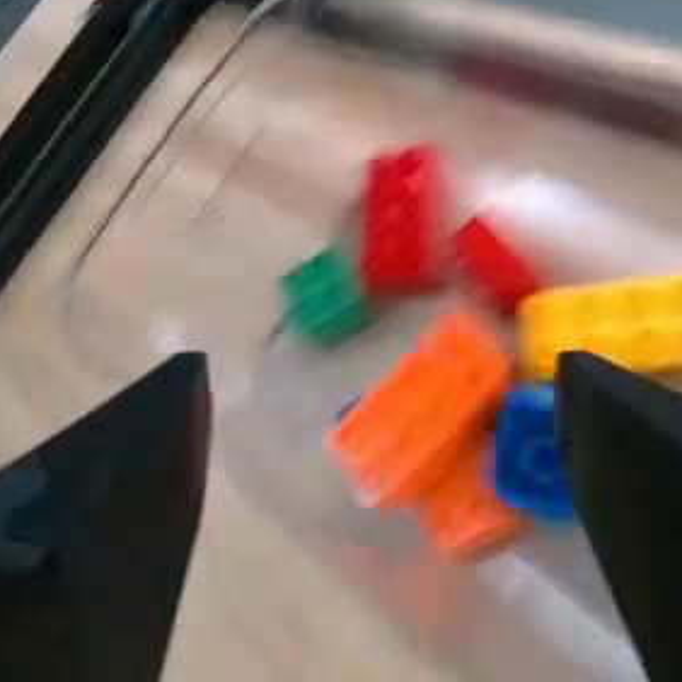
1. Does the green cube at 327,298 measure more than 0.02 meters in width? Return a boolean.
true
2. I need the green cube at 327,298 at the small blue block at 530,465. Do I move it left or right in the picture?
right
3. The green cube at 327,298 remains still. In the picture, must the small blue block at 530,465 travel down or up to get to it?
up
